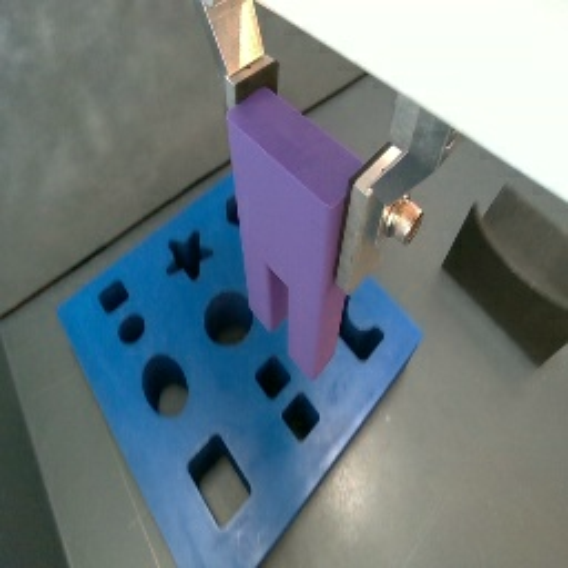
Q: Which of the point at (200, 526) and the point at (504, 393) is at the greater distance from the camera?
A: the point at (504, 393)
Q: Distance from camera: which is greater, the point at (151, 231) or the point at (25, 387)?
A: the point at (151, 231)
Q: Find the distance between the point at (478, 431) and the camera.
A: 314 mm
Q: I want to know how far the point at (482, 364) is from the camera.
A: 343 mm
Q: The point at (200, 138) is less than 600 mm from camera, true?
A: yep
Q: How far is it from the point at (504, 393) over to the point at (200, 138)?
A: 393 mm
